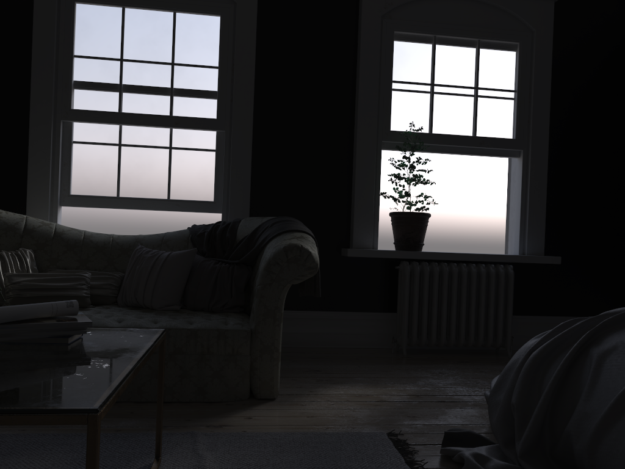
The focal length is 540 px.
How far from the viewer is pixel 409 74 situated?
497cm

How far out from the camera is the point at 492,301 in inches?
188

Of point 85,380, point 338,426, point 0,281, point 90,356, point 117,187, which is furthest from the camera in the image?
point 117,187

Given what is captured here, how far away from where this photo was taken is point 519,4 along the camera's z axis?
16.6 ft

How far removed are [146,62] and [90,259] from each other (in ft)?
5.94

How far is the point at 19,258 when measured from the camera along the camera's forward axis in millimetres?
3781

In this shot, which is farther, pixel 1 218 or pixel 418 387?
pixel 1 218

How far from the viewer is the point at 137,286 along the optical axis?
374 centimetres

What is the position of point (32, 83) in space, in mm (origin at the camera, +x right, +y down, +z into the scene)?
(-2322, -1343, 4490)

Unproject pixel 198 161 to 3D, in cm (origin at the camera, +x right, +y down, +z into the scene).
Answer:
(-101, -74, 478)

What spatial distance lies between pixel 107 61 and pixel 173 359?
2824 mm

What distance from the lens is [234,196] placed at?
15.5ft

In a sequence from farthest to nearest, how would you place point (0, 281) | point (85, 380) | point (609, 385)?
point (0, 281) → point (609, 385) → point (85, 380)

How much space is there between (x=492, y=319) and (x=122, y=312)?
3.10 metres

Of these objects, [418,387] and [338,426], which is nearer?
[338,426]

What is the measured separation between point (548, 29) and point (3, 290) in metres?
5.08

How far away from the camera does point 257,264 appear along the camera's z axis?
12.3 feet

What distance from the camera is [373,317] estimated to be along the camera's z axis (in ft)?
16.5

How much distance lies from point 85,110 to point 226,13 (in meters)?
1.47

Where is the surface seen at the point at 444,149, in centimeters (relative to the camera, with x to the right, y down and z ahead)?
(123, -89, 505)

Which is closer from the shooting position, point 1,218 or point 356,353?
point 1,218

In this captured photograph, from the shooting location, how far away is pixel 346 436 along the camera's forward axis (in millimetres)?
2664

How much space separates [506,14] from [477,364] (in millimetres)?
3240
